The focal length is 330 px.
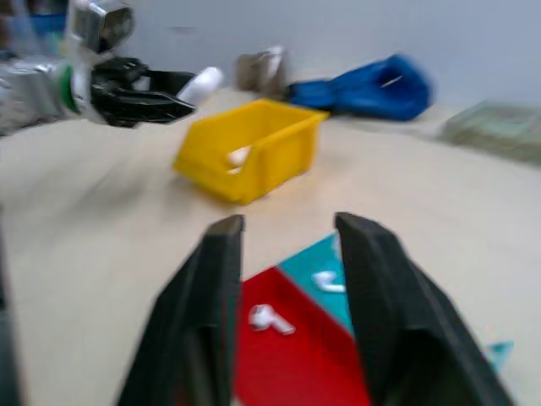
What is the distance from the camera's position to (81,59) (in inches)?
12.75

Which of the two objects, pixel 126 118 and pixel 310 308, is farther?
pixel 126 118

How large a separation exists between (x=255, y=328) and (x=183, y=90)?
25.5 cm

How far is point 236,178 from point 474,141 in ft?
1.532

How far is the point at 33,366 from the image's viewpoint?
0.810ft

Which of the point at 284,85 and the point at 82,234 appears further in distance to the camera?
the point at 284,85

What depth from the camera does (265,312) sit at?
267mm

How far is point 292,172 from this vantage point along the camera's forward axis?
46.9cm

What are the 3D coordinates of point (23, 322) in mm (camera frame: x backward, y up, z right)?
(-280, -101, -208)

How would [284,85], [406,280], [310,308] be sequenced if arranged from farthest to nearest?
1. [284,85]
2. [310,308]
3. [406,280]

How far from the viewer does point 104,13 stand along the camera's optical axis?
289 millimetres

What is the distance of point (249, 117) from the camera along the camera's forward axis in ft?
1.635

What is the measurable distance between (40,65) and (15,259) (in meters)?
0.206

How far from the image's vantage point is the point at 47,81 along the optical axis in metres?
0.341

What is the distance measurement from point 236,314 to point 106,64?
0.354 metres

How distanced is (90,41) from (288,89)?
0.517 m

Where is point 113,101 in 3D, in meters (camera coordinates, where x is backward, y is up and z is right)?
(-0.336, 0.105, -0.156)

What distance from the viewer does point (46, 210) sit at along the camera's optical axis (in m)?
0.424

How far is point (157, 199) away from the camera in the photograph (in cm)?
45.1

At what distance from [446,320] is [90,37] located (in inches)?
14.12

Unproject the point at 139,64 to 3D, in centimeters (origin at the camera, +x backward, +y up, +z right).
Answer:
(-36.8, 15.7, -14.2)

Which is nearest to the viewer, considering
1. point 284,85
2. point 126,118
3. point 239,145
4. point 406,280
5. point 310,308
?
point 406,280

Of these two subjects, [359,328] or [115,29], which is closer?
[359,328]
